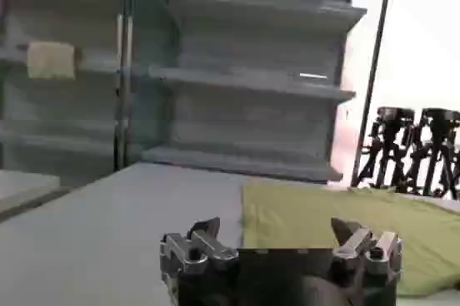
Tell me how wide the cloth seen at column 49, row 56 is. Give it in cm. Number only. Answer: 18.7
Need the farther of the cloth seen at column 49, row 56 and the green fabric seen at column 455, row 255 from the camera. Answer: cloth
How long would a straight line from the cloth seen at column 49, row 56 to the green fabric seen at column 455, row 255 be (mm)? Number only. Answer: 1493
